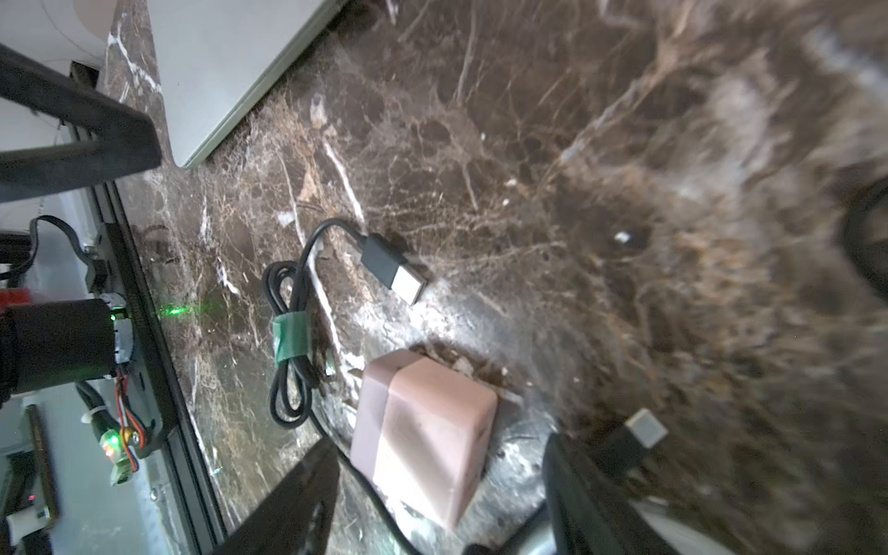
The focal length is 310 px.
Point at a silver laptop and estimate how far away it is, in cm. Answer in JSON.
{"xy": [226, 45], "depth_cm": 17.6}
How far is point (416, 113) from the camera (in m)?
0.131
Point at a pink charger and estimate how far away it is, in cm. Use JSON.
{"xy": [423, 424], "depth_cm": 10.1}
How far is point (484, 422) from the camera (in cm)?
10.3
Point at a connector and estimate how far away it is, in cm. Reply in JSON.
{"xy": [384, 261], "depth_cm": 13.1}
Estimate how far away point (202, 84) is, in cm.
19.0
